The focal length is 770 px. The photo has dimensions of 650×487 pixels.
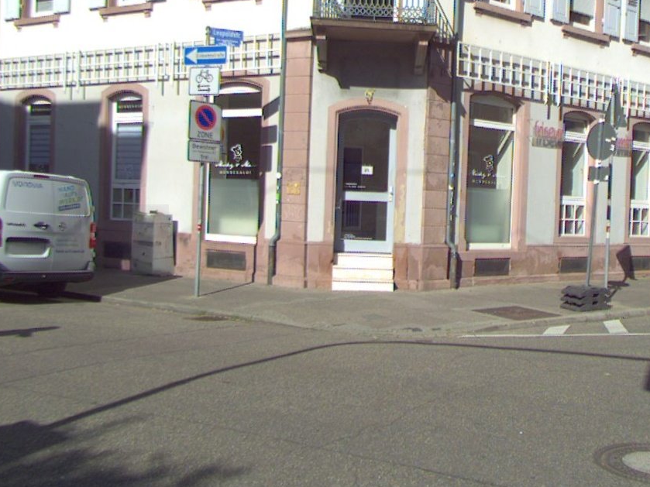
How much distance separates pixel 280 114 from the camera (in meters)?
13.6

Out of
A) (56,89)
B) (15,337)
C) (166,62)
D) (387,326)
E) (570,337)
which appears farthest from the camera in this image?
(56,89)

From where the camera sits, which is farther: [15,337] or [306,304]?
[306,304]

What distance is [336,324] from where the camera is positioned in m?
10.3

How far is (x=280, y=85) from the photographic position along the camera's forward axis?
13.6 meters

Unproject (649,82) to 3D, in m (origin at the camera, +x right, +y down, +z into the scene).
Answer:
(7.25, -3.46, 16.39)

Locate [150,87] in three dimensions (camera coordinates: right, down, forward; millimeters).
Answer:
(-3350, -2942, 15379)

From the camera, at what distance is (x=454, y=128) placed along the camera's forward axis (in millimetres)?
13336

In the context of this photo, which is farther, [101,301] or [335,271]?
[335,271]

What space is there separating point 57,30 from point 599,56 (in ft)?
37.7

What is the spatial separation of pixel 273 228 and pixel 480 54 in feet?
15.7

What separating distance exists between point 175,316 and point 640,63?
11555mm

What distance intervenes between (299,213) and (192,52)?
3081 mm

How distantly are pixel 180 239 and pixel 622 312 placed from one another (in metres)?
8.16

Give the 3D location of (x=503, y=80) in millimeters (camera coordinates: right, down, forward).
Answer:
(3294, -2899, 13842)

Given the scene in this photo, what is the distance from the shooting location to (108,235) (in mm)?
16184

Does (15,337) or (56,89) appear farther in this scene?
(56,89)

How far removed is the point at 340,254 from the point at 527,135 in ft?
14.4

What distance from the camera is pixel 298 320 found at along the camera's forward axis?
10526 millimetres

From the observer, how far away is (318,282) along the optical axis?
13262 millimetres

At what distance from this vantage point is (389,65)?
13.0 m

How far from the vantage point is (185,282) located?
1370 cm

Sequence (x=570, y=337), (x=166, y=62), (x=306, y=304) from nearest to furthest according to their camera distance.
1. (x=570, y=337)
2. (x=306, y=304)
3. (x=166, y=62)
